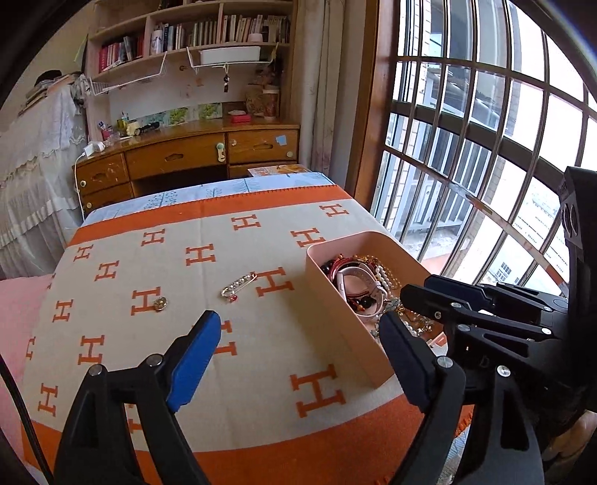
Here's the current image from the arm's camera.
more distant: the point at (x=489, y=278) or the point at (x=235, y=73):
The point at (x=235, y=73)
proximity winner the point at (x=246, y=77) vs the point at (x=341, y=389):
The point at (x=341, y=389)
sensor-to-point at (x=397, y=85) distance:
63.8 centimeters
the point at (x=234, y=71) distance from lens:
106.4 centimeters
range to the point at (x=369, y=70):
62.0 centimeters
